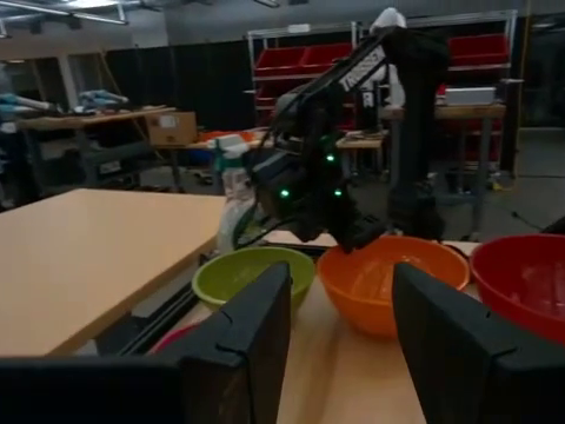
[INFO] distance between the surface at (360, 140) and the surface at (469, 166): 124.5 centimetres
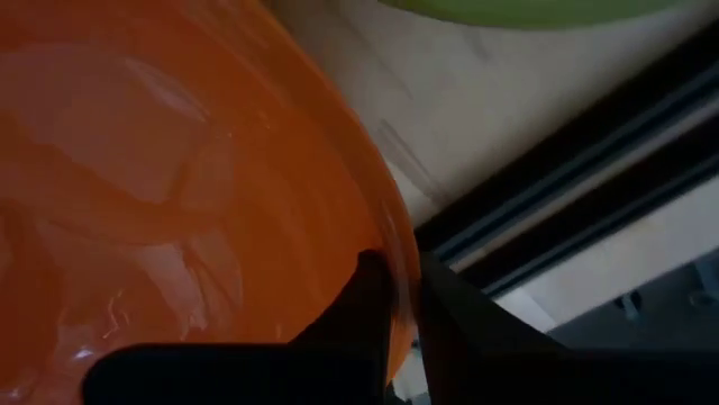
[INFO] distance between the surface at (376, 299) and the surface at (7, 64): 16.7 centimetres
